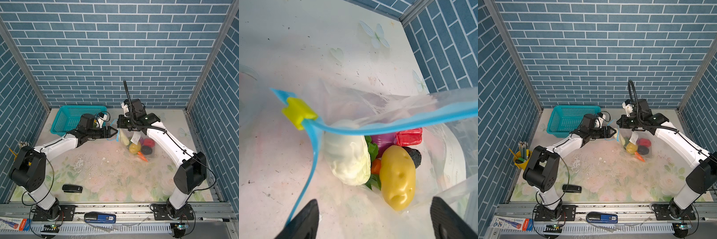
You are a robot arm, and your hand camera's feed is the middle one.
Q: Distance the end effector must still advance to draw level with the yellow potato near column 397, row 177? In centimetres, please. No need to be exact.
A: 9 centimetres
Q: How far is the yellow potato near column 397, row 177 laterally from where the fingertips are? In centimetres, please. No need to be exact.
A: right by 3 centimetres
